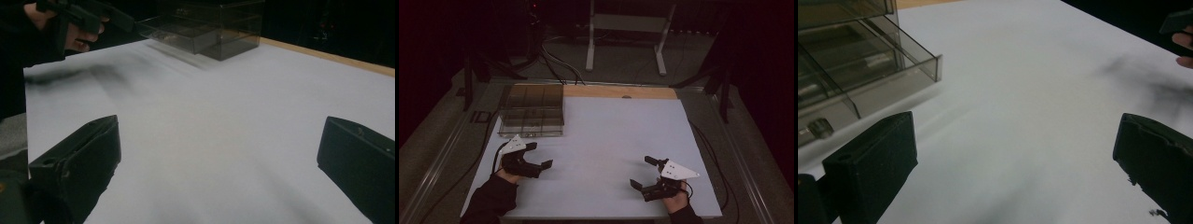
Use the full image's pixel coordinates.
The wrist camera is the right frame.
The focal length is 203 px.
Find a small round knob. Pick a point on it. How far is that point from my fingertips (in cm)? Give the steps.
Where the fingertips would meet: pixel (1012, 125), depth ≈ 11.4 cm
Small round knob: pixel (819, 127), depth ≈ 12.7 cm
Forward = object depth - fingertip depth = 12.7 - 11.4 = 1.3 cm
Right of the fingertips ≈ -12.0 cm
Down from the fingertips ≈ 0.2 cm
Total distance = √(forward² + right² + down²) = √(1.3² + (-12.0)² + 0.2²) = 12.1 cm
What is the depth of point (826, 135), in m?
0.129
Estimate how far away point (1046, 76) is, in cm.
30.6
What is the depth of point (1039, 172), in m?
0.193
